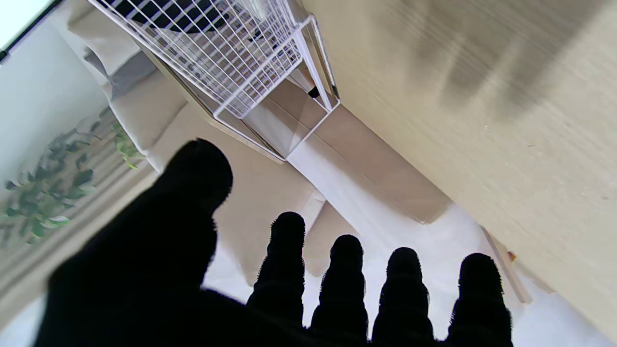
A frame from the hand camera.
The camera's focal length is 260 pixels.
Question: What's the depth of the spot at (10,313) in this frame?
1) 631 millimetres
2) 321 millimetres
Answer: 1

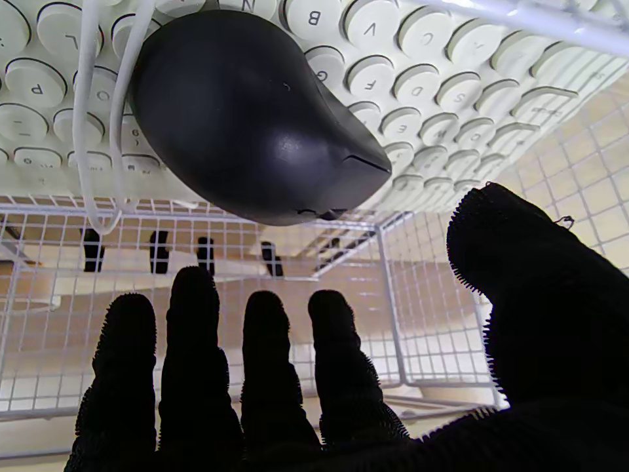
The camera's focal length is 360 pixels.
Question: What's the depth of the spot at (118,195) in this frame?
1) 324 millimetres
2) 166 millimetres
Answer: 2

